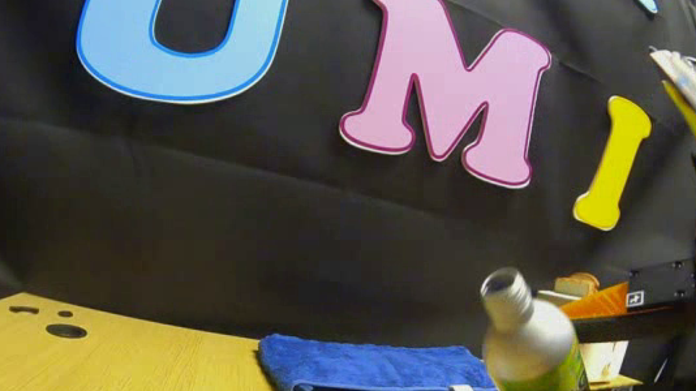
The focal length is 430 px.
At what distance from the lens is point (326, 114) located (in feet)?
1.936

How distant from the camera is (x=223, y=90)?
1.744 ft

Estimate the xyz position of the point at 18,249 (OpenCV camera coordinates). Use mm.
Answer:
(-469, 77, 459)

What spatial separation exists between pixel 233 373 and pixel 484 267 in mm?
463

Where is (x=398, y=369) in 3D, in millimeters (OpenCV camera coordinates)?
(72, 242, 480)

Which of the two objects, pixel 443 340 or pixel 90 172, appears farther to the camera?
pixel 443 340

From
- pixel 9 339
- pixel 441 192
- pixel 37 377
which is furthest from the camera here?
pixel 441 192

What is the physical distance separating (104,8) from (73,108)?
0.174 meters

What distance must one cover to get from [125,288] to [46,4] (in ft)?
1.650

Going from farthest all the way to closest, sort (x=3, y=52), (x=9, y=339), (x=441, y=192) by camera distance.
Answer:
(x=441, y=192)
(x=3, y=52)
(x=9, y=339)

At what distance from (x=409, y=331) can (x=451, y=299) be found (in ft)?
0.310

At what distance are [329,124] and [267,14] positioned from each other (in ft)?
0.669

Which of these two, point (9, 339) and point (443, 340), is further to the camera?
point (443, 340)

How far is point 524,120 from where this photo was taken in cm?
70.4

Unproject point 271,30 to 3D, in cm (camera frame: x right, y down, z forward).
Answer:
(-9.6, -27.1, 55.0)

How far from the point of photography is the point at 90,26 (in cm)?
45.6

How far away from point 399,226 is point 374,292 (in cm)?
12.2

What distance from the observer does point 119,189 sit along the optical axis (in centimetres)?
50.3

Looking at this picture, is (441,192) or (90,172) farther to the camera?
(441,192)

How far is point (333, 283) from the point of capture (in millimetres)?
611

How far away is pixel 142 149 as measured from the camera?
0.509m

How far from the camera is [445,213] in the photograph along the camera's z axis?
2.162 ft

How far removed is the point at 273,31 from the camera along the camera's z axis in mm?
551
